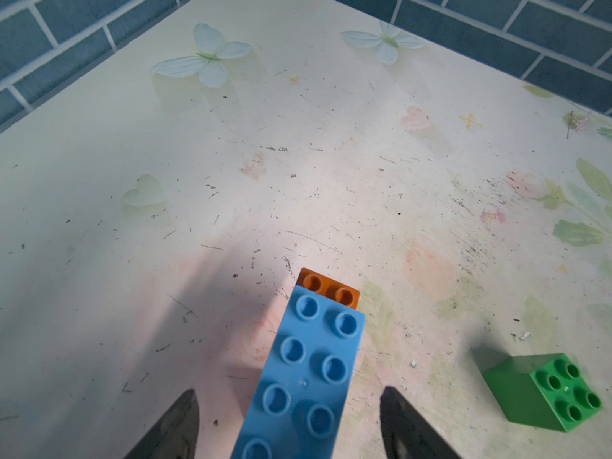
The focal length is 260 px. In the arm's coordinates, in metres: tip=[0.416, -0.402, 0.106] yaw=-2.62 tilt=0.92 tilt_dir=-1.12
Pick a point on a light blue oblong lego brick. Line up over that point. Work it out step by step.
Light blue oblong lego brick: pixel (308, 377)
Where the gripper would land: (289, 391)
Error right in the picture ~ 0.006 m
Error up in the picture ~ 0.005 m
Picture right, in the arm's axes = (cos(yaw), sin(yaw)) = (cos(-2.62), sin(-2.62)) = (-0.867, -0.498)
Picture up, in the arm's axes = (-sin(yaw), cos(yaw)) = (0.498, -0.867)
Move = error right * picture right + error up * picture up = 0.006 * (-0.867, -0.498) + 0.005 * (0.498, -0.867) = (-0.003, -0.007) m
Goal = tip + move = (0.416, -0.402) + (-0.003, -0.007) = (0.413, -0.409) m
Distance to move = sqrt((-0.003)**2 + (-0.007)**2) = 0.008 m
Lined up before the move (within 0.02 m)? 0.008 < 0.02, so yes
